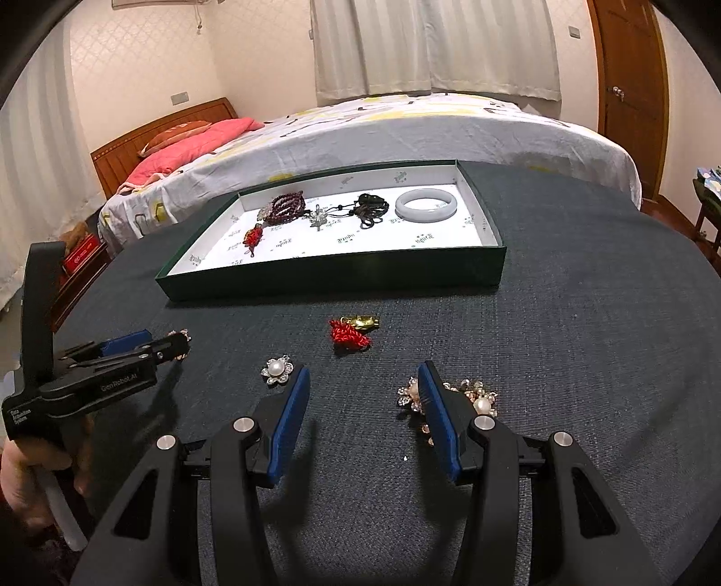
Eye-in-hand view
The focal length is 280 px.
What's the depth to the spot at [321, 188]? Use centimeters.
It's 36.1cm away.

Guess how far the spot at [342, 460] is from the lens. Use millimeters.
Roughly 124mm.

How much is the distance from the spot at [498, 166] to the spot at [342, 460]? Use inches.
~20.0in

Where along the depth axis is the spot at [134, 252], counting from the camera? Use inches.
16.9in from the camera.

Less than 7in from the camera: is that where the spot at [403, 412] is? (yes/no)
yes

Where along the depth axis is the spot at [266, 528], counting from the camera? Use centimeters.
Around 9.8cm.

